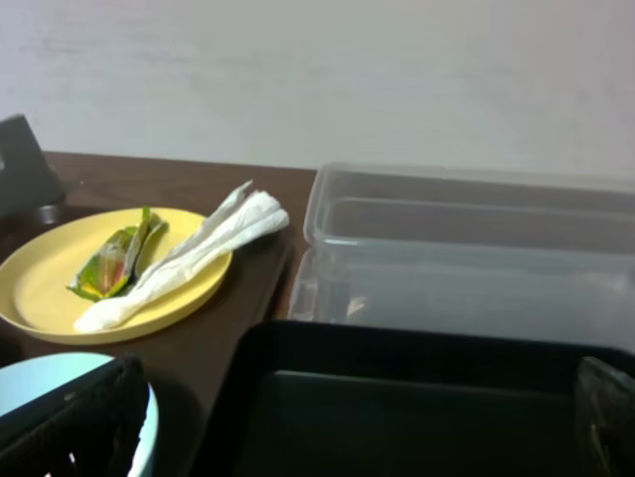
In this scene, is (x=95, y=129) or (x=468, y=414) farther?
(x=95, y=129)

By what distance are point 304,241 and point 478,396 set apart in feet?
0.750

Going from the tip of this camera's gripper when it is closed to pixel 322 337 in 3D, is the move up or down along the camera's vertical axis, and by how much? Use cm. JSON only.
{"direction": "down", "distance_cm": 3.1}

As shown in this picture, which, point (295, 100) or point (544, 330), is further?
point (295, 100)

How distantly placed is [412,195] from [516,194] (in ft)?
0.295

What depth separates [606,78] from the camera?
0.499m

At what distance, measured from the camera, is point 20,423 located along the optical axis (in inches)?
2.67

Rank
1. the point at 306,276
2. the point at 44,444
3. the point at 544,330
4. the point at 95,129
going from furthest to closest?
1. the point at 95,129
2. the point at 306,276
3. the point at 544,330
4. the point at 44,444

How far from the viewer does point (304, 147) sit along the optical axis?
0.600m

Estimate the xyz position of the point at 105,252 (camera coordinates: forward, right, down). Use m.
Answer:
(0.385, -0.182, 0.012)

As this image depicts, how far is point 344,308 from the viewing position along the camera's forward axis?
308 millimetres

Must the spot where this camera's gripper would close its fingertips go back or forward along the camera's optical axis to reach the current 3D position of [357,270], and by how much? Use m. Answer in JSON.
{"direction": "forward", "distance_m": 0.182}

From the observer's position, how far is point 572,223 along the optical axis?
36.2 cm

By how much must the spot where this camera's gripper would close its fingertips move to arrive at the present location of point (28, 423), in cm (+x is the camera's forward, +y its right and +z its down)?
(-2.7, -5.1, -0.7)

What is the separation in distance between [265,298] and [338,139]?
0.296 meters

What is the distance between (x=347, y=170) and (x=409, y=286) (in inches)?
5.00

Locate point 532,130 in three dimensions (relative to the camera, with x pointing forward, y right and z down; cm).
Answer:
(54.4, 28.5, -14.3)

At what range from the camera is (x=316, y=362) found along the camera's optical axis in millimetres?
297

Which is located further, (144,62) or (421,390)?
(144,62)

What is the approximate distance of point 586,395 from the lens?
8.5 centimetres

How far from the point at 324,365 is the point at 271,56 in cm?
40.5

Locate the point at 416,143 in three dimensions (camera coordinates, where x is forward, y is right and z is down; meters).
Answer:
(0.575, 0.135, -0.129)

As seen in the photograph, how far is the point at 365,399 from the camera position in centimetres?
28.3

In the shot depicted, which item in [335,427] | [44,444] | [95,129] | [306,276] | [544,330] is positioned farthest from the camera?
[95,129]

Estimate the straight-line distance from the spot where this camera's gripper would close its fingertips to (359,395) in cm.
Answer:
20.5

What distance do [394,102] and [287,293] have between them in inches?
12.23

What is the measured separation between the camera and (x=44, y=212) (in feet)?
1.559
